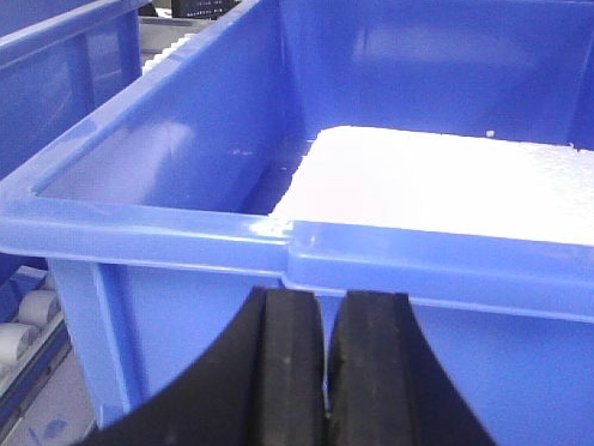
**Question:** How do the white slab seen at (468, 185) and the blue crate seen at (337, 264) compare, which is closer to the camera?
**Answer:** blue crate

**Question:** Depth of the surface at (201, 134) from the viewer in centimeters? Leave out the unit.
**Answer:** 39.5

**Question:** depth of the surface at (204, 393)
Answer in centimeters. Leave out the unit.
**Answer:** 8.2

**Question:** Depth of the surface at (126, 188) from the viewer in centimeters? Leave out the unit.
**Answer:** 29.0

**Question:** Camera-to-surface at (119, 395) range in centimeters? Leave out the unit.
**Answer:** 26.7

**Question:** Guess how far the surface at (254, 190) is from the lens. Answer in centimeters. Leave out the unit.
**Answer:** 56.3

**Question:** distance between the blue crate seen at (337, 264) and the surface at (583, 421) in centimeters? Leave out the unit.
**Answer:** 12.9

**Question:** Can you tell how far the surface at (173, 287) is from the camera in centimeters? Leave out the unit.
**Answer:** 22.2

